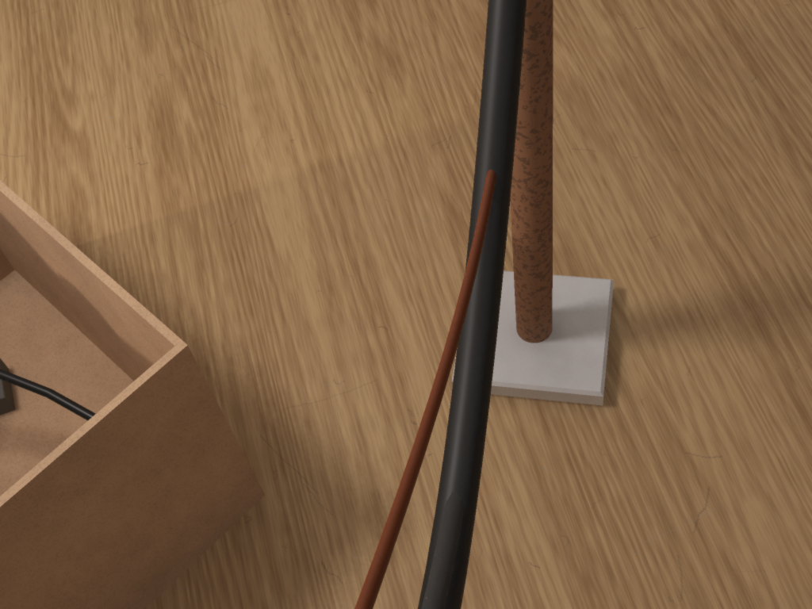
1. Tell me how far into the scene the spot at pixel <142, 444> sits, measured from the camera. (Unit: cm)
53.7
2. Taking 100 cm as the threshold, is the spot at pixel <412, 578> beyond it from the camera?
No
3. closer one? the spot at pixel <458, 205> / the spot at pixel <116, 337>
spot at pixel <116, 337>
